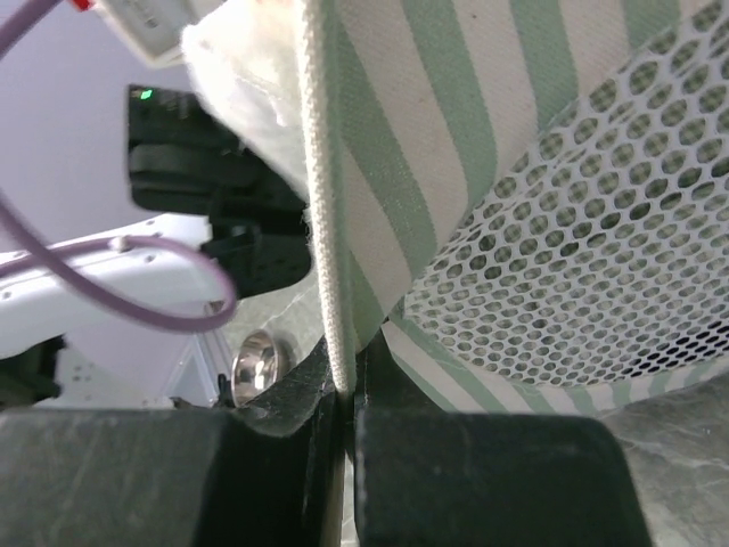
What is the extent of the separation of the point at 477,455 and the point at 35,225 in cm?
79.9

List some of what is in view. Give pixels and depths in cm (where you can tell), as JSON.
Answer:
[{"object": "mesh panel", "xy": [592, 262]}, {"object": "steel bowl", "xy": [252, 359], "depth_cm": 66.5}, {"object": "white corded hem", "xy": [324, 229]}]

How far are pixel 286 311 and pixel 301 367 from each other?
580 millimetres

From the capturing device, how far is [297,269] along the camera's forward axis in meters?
0.325

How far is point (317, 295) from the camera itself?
0.619 m

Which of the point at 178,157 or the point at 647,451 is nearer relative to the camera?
the point at 178,157

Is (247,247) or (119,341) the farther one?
(119,341)

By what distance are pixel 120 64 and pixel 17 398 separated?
0.461m

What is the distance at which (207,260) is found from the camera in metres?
0.299

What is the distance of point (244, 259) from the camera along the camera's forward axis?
1.009ft

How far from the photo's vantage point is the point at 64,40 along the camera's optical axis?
55.9 cm

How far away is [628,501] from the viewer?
3.0 centimetres

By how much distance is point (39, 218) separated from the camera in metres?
0.646

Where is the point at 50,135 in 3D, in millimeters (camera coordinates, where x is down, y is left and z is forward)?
(-185, 438, 601)

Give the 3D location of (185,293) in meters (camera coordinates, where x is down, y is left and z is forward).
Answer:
(0.016, 0.134, 0.319)

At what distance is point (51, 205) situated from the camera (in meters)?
0.645

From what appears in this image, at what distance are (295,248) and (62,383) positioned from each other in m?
0.256
